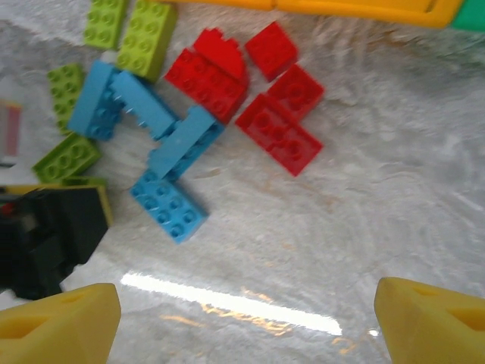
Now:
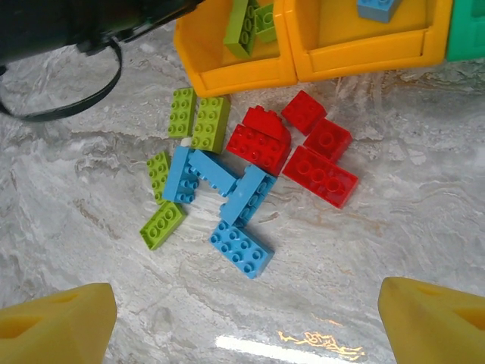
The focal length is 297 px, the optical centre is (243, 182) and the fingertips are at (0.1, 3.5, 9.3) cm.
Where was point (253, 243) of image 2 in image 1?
[185, 203]
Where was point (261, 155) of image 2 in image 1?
[211, 96]
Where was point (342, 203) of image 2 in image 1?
[297, 171]
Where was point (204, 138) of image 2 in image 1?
[136, 57]
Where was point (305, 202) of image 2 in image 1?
[254, 163]
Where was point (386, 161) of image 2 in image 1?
[354, 131]
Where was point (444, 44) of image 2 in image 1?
[455, 4]
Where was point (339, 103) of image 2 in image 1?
[314, 50]
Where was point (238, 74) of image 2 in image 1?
out of view
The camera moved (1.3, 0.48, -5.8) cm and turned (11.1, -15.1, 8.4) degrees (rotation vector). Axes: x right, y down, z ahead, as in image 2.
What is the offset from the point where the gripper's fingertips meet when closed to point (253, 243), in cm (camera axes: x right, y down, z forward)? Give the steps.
Same point in image 1: (185, 203)
Lens distortion: small
Corrected for the turn = (185, 203) rotated by (-11.1, 15.1, -8.4) degrees = (271, 264)
Shift in y = 264 − 243 = 21 px
Pixels from centre = 264 − 182 = 82 px
Depth = (focal length × move down − pixels from centre × move ahead) / shift = (297 × 0.48 − 82 × (-5.8)) / 21 = (142.56 − (-475.6)) / 21 = 618.16 / 21 = 29.4 cm
Right of the camera = (x − centre x) × depth / focal length = (253 − 243) × 29.4 / 297 = 1.0 cm
Down from the camera = (y − centre y) × depth / focal length = (243 − 182) × 29.4 / 297 = 6.0 cm
Offset = (right, down, depth) − fingertips = (1.0, 6.0, 29.4) − (0.1, 3.5, 9.3) = (0.9, 2.5, 20.1) cm
If I closed now, would that point be between the fingertips? no
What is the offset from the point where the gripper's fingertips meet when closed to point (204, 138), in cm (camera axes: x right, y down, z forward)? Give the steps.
Same point in image 1: (136, 57)
Lens distortion: small
Corrected for the turn = (136, 57) rotated by (-11.1, 15.1, -8.4) degrees = (211, 135)
Shift in x = 211 − 204 = 7 px, too small to triangulate
Depth ≈ 34.2 cm
Right of the camera = (x − centre x) × depth / focal length = (204 − 243) × 34.2 / 297 = -4.5 cm
Down from the camera = (y − centre y) × depth / focal length = (138 − 182) × 34.2 / 297 = -5.1 cm
Offset = (right, down, depth) − fingertips = (-4.5, -5.1, 34.2) − (0.1, 3.5, 9.3) = (-4.6, -8.6, 24.9) cm
If I closed now, would that point be between the fingertips? no
